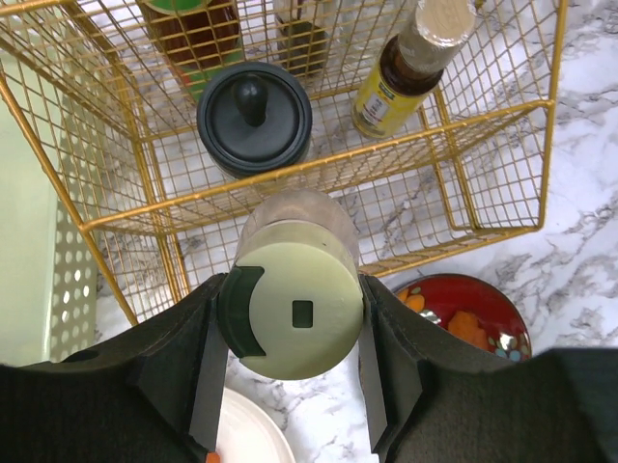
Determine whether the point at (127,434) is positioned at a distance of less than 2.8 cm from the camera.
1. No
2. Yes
1.
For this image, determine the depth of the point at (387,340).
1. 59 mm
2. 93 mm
2.
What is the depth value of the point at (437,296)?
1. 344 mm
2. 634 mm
1.
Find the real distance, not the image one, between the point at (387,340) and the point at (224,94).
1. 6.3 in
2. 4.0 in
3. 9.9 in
1.
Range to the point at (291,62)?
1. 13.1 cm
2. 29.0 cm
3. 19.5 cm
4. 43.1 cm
2.
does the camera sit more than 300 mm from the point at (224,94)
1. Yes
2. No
2.
